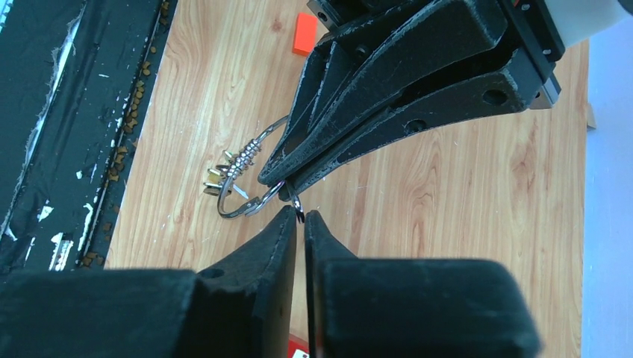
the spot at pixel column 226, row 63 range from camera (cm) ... 37.5
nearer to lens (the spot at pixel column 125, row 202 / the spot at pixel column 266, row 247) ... spot at pixel column 266, row 247
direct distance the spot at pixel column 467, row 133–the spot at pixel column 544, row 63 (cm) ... 41.3
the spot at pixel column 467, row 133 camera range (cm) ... 48.7
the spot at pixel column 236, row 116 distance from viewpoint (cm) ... 37.2
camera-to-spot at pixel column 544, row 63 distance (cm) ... 10.7
